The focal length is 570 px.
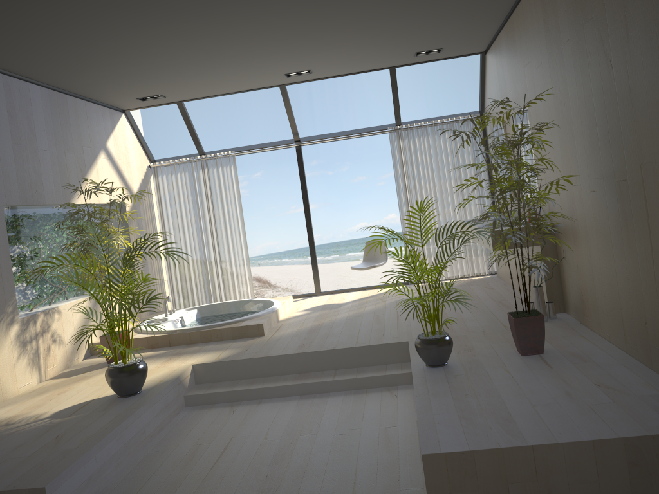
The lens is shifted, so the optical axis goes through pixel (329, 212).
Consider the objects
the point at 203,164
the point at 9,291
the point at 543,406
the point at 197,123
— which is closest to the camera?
the point at 543,406

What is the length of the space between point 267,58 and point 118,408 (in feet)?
11.7

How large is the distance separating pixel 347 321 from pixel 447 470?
319 centimetres

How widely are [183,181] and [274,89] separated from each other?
420 inches

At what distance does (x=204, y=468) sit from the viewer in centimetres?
337

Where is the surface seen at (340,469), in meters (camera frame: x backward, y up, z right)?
(-3.11, -1.41, 0.06)

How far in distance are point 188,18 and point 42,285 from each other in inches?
110

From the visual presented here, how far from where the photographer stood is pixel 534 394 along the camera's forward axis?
311 centimetres

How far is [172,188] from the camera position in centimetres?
784

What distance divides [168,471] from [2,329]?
2.14 m

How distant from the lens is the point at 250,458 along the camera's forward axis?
3.42m

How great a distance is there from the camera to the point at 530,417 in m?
2.81

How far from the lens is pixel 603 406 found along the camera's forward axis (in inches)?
112

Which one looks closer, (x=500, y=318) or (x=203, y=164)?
(x=500, y=318)

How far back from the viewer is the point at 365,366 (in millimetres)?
4675

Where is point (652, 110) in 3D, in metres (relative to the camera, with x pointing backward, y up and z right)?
(-2.82, 0.51, 1.60)

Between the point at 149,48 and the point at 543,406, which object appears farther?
the point at 149,48

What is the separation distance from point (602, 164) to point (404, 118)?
46.9 ft

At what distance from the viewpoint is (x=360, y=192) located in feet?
58.8

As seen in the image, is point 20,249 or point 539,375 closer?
point 539,375

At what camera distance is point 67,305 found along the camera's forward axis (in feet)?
18.1

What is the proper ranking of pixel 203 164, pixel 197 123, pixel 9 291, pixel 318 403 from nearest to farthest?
pixel 318 403 < pixel 9 291 < pixel 203 164 < pixel 197 123

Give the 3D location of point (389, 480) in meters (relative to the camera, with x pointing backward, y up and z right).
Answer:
(-2.92, -1.37, 0.31)
